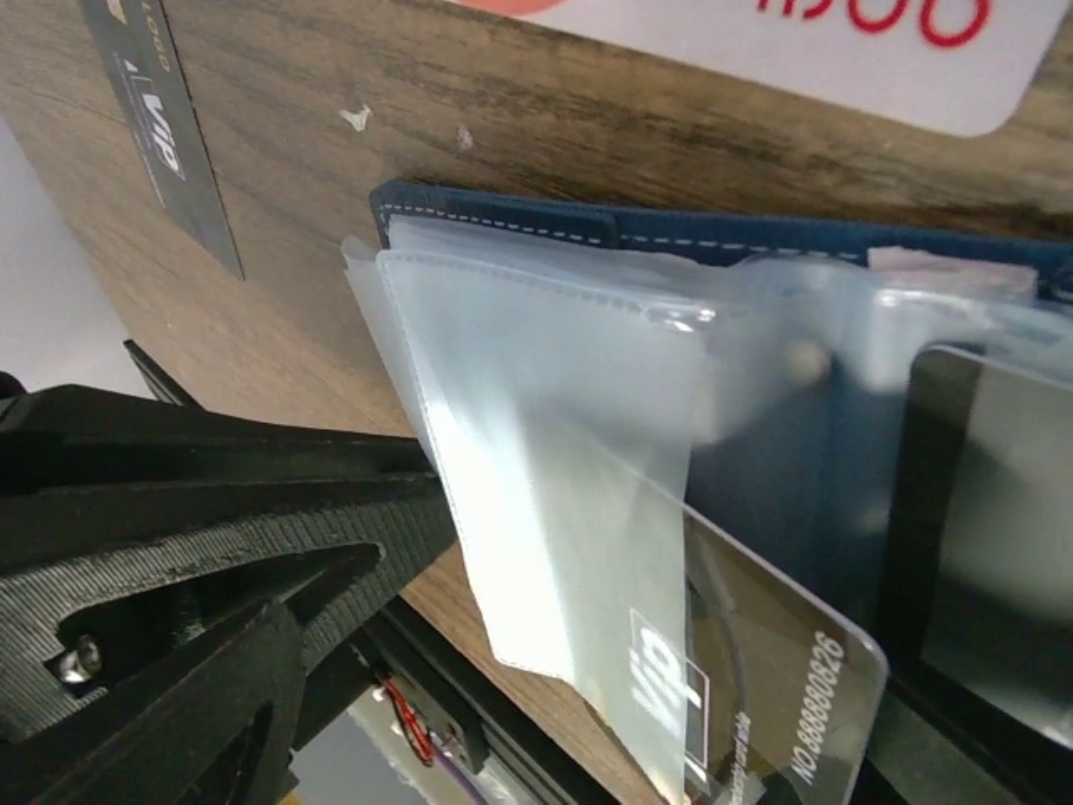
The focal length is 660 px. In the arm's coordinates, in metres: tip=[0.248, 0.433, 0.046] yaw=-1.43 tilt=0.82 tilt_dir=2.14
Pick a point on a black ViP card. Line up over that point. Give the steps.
Black ViP card: pixel (128, 29)
Where the gripper would land: (592, 592)
Error right in the image ≈ -0.169 m
Error up in the image ≈ 0.050 m
Image right, in the arm's axes = (cos(yaw), sin(yaw)) = (cos(-1.43), sin(-1.43)) = (0.140, -0.990)
Image up, in the arm's axes = (-sin(yaw), cos(yaw)) = (0.990, 0.140)
Move = error right * image right + error up * image up = -0.169 * (0.140, -0.990) + 0.050 * (0.990, 0.140) = (0.026, 0.174) m
Target = tip + move = (0.248, 0.433) + (0.026, 0.174) = (0.274, 0.607) m
Distance to move = sqrt(0.026^2 + 0.174^2) = 0.176 m
Already lined up (within 0.02 m)? 0.176 >= 0.02, so no
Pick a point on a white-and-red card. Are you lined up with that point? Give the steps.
White-and-red card: pixel (941, 66)
Where the gripper would land: (592, 592)
Error right in the image ≈ 0.016 m
Error up in the image ≈ 0.075 m
Image right, in the arm's axes = (cos(yaw), sin(yaw)) = (cos(-1.43), sin(-1.43)) = (0.140, -0.990)
Image up, in the arm's axes = (-sin(yaw), cos(yaw)) = (0.990, 0.140)
Move = error right * image right + error up * image up = 0.016 * (0.140, -0.990) + 0.075 * (0.990, 0.140) = (0.076, -0.005) m
Target = tip + move = (0.248, 0.433) + (0.076, -0.005) = (0.324, 0.428) m
Distance to move = sqrt(0.076^2 + (-0.005)^2) = 0.076 m
Lined up (within 0.02 m)? 0.076 >= 0.02, so no
